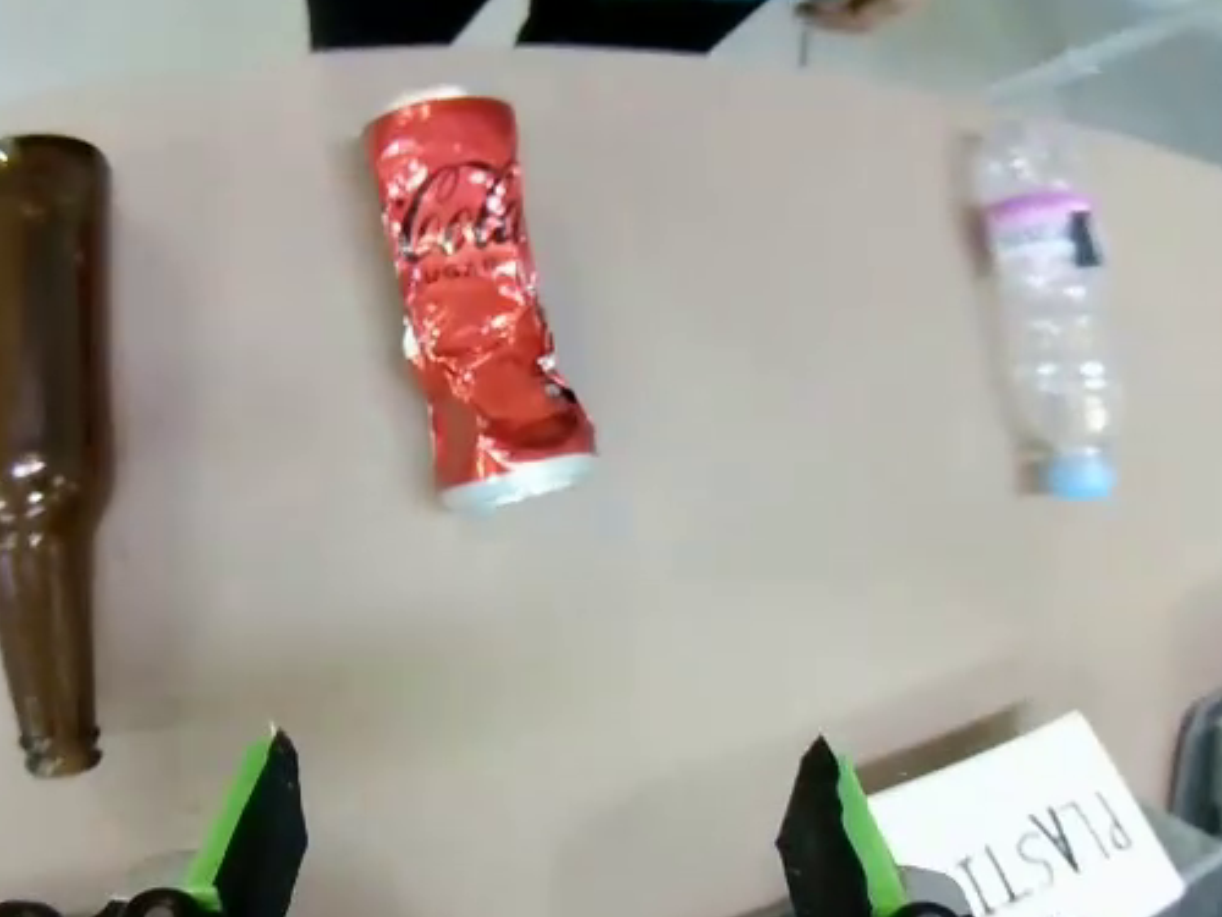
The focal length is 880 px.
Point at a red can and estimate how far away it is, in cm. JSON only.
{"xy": [512, 429], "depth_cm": 26.4}
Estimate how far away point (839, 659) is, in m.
0.348
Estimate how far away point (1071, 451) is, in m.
0.364
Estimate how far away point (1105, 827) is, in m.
0.281
